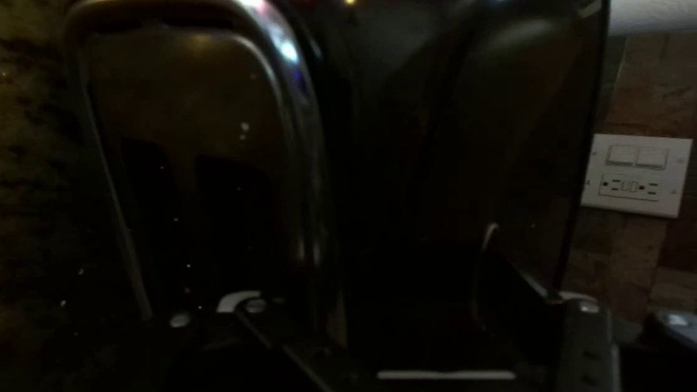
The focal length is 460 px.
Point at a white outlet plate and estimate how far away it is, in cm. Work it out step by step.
Position in the image: (638, 176)
Endpoints: (630, 212), (642, 136)
Span in pixels = √((642 - 630)² + (212 - 136)²) = 77 px
Physical span ≈ 10.9 cm
Distance from the camera = focal length · physical span / span in pixels = 460 · 10.9 / 77 = 65.1 cm
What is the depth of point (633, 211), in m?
0.60
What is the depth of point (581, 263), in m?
0.61
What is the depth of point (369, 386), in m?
0.08
